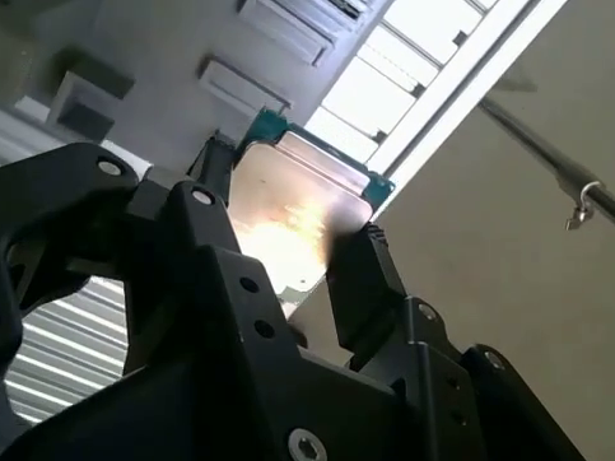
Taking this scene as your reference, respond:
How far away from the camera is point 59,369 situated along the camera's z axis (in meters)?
0.450

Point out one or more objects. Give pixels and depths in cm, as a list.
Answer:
- cpu [299,206]: 13.8 cm

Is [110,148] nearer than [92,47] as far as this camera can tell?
No

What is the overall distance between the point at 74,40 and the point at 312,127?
0.525 ft

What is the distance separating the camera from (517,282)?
5.025 feet

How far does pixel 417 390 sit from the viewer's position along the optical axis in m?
0.089

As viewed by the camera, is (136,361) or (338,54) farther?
(338,54)

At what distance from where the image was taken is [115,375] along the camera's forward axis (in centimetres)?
46.0

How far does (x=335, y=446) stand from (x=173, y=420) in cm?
2.2

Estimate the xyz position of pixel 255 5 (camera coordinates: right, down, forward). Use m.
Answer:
(-0.030, -0.129, 0.284)

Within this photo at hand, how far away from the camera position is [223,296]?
7.9cm

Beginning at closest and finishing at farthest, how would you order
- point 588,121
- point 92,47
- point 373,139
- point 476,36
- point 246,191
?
1. point 246,191
2. point 92,47
3. point 476,36
4. point 373,139
5. point 588,121

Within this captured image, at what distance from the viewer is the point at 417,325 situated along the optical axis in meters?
0.112

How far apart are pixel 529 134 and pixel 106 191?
1.927ft

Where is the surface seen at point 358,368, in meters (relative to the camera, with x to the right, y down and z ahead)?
(0.012, 0.033, 0.122)

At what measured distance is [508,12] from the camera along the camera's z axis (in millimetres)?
315

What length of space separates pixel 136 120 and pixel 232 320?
0.282m

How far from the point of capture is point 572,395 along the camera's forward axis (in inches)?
73.58
